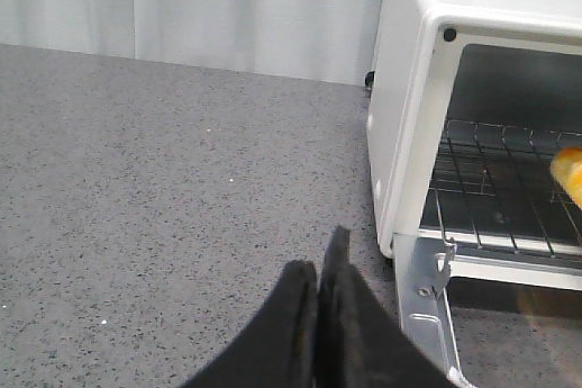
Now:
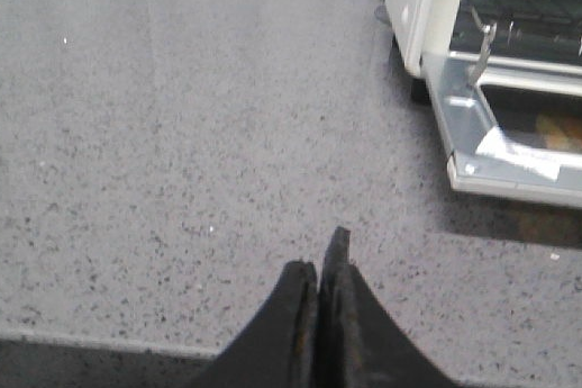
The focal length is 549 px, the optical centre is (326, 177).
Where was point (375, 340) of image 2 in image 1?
on the gripper
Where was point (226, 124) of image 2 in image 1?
[203, 324]
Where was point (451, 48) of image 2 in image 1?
[421, 227]
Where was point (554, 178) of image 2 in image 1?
out of view
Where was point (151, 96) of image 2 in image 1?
[133, 285]
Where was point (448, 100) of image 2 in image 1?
[412, 316]
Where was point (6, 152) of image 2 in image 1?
out of view
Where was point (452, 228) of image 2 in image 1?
out of view
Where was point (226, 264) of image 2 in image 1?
out of view
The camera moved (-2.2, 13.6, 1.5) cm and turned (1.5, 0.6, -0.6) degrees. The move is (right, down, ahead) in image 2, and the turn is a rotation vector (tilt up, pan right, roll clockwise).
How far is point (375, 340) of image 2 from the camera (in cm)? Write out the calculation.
Match in image 1: it moves with the camera, so can't triangulate
Depth by eye: about 8.5 cm
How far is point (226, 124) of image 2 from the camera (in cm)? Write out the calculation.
Match in image 1: (203, 324)
Lens distortion: small
Corrected for the turn = (203, 324) rotated by (-1.5, -0.6, 0.6) degrees = (194, 339)
Shift in y = 339 - 124 = 215 px
Pixels from centre = 339 - 177 = 162 px
Depth = (focal length * move down - pixels from centre * move ahead) / shift = (549 * 13.6 - 162 * 1.5) / 215 = (7466.4 - 243) / 215 = 7223.4 / 215 = 33.6 cm
